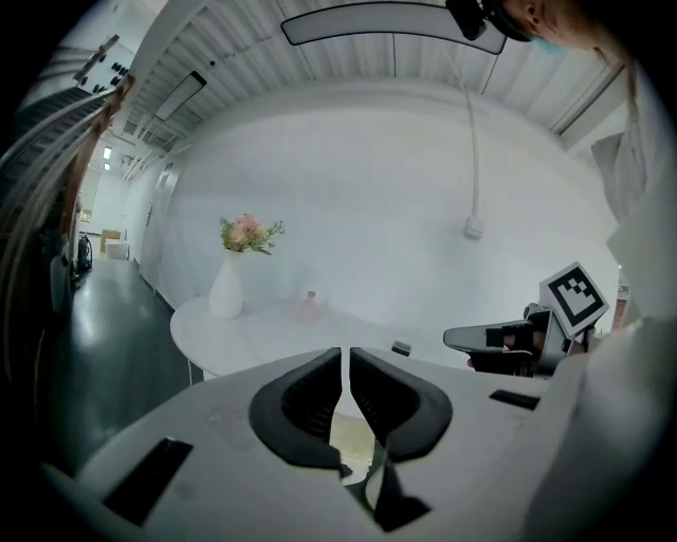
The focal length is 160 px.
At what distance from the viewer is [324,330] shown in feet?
1.74

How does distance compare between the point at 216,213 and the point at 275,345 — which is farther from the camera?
the point at 216,213

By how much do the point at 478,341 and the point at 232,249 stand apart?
1.749 ft

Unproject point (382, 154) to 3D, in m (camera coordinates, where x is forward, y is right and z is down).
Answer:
(0.748, 0.225, -0.636)

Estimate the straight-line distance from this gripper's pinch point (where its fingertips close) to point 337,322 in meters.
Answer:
0.56

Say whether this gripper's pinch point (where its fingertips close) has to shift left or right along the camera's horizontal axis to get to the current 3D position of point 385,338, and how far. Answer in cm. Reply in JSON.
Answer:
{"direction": "right", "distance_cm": 16.7}

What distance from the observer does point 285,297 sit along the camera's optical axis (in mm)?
859

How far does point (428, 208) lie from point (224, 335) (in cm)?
92.0

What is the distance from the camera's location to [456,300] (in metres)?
0.65

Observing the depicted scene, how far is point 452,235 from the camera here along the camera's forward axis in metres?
0.66

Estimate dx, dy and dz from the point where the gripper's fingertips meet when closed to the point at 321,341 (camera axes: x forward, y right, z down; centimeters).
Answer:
(34.4, -6.9, 16.1)

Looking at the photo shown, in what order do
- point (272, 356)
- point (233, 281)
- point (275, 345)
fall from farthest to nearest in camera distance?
point (233, 281), point (275, 345), point (272, 356)

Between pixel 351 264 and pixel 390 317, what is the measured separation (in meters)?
0.32

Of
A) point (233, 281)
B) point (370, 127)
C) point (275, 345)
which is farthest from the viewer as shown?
point (370, 127)

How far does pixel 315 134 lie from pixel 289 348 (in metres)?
1.18

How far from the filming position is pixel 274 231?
0.43 metres

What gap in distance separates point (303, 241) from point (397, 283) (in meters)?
0.53

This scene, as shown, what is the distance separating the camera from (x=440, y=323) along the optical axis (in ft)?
2.17

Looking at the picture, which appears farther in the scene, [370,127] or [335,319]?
[370,127]

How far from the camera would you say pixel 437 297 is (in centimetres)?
67.0

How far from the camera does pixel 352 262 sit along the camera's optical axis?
2.540 feet

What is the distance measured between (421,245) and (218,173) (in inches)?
66.16

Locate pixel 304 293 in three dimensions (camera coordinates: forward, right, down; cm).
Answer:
(83.1, -19.7, 12.7)

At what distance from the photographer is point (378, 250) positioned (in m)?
0.75

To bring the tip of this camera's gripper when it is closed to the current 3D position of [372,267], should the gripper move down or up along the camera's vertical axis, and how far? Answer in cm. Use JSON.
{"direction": "up", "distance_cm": 6.6}

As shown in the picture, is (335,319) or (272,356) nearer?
(272,356)

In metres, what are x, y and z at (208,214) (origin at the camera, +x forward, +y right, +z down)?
(1.072, -1.106, -0.466)
